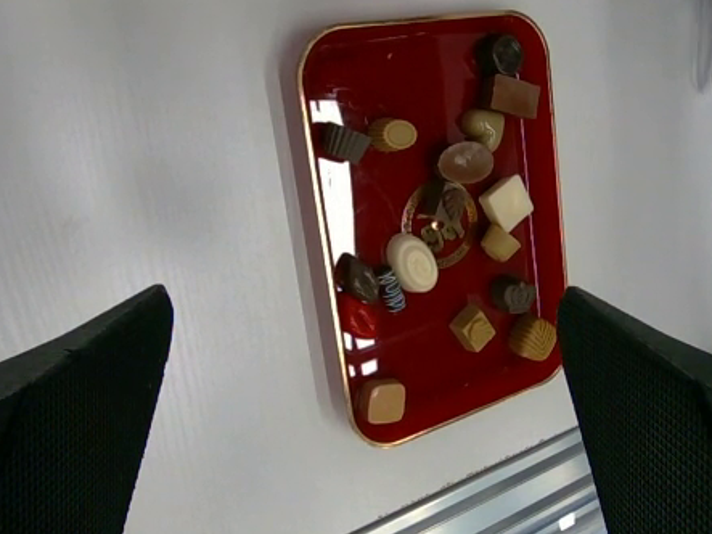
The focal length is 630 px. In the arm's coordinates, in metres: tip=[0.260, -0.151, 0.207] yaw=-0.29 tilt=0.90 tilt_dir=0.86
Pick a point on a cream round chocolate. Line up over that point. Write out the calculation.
Cream round chocolate: at (410, 258)
Spot straight below the gripper: (191, 235)
Gap right in the image ~ 0.122 m
Gap up in the image ~ -0.018 m
Image right, in the arm's axes = (cos(yaw), sin(yaw)) = (cos(-0.29), sin(-0.29)) = (0.958, -0.286)
Image up, in the arm's axes = (-sin(yaw), cos(yaw)) = (0.286, 0.958)
Move = gap right * image right + gap up * image up = 0.122 * (0.958, -0.286) + (-0.018) * (0.286, 0.958) = (0.112, -0.052) m
New position = tip + move = (0.260, -0.151) + (0.112, -0.052) = (0.372, -0.203) m
Distance to move = sqrt(0.112**2 + (-0.052)**2) = 0.123 m
Already lined up (within 0.02 m)? 0.123 >= 0.02, so no
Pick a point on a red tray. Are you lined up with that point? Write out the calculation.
Red tray: at (410, 69)
Spot straight below the gripper: (191, 235)
Gap right in the image ~ 0.125 m
Gap up in the image ~ 0.091 m
Image right, in the arm's axes = (cos(yaw), sin(yaw)) = (cos(-0.29), sin(-0.29)) = (0.958, -0.286)
Image up, in the arm's axes = (-sin(yaw), cos(yaw)) = (0.286, 0.958)
Move = gap right * image right + gap up * image up = 0.125 * (0.958, -0.286) + 0.091 * (0.286, 0.958) = (0.146, 0.051) m
New position = tip + move = (0.260, -0.151) + (0.146, 0.051) = (0.406, -0.100) m
Distance to move = sqrt(0.146**2 + 0.051**2) = 0.155 m
Lined up (within 0.02 m)? 0.155 >= 0.02, so no
